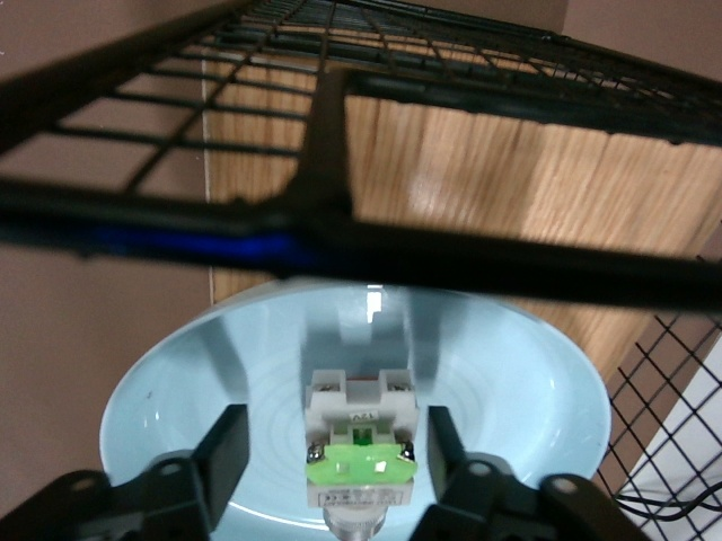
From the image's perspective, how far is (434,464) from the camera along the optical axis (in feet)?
0.465

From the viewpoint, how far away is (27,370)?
37.1cm

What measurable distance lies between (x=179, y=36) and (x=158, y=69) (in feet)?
0.047

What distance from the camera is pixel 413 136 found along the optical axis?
0.111 meters

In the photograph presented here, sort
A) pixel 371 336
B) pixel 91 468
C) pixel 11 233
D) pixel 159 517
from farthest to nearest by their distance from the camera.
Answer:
1. pixel 91 468
2. pixel 371 336
3. pixel 159 517
4. pixel 11 233

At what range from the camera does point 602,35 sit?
246mm

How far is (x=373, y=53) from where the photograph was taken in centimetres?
10.5

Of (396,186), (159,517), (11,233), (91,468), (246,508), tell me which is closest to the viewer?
(11,233)

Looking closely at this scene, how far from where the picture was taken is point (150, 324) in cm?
34.9

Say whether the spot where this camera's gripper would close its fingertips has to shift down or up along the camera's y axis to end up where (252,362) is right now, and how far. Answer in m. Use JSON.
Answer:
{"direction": "up", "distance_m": 0.032}

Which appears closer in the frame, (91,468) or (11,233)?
(11,233)

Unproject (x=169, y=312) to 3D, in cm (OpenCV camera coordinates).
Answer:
(-15.4, 3.0, 34.3)

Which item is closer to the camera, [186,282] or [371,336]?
[371,336]

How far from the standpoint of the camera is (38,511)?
0.096 metres

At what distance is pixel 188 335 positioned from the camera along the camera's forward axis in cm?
13.3

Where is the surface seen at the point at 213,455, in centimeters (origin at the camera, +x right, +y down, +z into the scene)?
(-4.3, 5.1, 12.4)

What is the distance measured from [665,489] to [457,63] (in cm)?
65.4

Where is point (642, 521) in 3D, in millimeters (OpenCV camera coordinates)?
(366, 324, 571)

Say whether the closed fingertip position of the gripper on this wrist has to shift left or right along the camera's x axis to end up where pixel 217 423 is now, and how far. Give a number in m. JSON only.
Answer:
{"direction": "left", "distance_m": 0.037}

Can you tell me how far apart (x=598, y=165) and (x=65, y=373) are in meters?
0.428

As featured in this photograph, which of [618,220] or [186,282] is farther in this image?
[186,282]

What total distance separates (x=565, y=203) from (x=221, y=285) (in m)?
0.107

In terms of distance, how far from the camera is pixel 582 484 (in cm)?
10.3

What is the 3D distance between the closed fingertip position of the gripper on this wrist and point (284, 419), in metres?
0.024

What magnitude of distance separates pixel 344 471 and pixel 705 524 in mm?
689

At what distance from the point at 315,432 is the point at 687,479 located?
0.602m

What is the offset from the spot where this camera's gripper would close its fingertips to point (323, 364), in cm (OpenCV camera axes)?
(-0.4, -3.1, -1.1)
